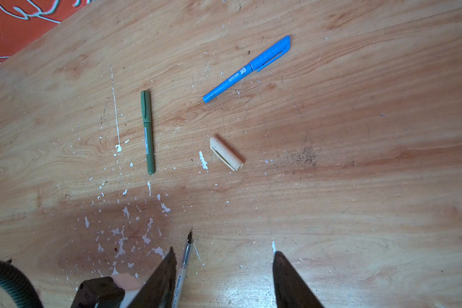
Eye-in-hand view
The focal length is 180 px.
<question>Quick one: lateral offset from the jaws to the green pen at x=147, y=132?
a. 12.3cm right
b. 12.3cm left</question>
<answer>b.</answer>
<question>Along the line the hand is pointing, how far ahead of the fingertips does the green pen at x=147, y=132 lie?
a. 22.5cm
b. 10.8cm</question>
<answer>a.</answer>
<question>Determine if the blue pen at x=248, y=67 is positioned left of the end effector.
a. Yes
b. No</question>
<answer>b.</answer>
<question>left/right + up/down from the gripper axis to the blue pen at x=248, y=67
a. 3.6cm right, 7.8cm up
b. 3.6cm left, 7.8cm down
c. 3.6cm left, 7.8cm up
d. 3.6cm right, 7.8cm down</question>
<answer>a.</answer>
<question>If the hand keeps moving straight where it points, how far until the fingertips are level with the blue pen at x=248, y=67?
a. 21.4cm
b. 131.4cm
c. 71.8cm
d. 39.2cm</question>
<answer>a.</answer>
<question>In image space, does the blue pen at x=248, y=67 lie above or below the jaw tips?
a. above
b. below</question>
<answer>a.</answer>
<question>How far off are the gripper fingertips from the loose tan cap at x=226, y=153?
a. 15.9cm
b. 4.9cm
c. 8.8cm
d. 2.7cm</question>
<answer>a.</answer>
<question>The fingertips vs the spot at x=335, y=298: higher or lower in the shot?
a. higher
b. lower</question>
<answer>a.</answer>
